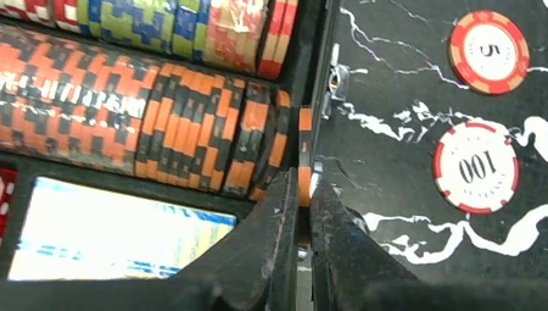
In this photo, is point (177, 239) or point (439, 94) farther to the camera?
point (439, 94)

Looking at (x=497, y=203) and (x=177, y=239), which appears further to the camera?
(x=497, y=203)

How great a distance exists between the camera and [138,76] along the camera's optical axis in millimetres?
166

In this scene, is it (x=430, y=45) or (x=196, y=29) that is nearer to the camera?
(x=196, y=29)

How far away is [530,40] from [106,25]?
7.45 inches

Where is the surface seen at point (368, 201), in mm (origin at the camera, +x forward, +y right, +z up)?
(217, 39, -19)

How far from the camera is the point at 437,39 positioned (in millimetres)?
233

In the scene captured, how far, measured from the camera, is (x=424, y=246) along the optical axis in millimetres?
218

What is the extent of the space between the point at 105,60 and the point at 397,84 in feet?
0.401

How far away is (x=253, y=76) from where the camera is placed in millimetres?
189

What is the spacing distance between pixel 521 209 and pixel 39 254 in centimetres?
19.1

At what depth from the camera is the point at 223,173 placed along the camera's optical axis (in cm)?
17.0

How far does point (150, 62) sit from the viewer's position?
17.2cm

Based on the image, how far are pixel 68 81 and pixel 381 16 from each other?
135 mm

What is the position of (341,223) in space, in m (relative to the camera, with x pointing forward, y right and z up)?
(0.107, 0.014, -0.014)

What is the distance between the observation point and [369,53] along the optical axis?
22.7cm

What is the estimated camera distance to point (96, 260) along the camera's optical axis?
0.563 feet

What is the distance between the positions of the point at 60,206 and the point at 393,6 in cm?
15.9

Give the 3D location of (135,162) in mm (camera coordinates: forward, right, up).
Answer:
(168, -43, -2)

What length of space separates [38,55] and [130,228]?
2.38 inches

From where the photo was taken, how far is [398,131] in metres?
0.224
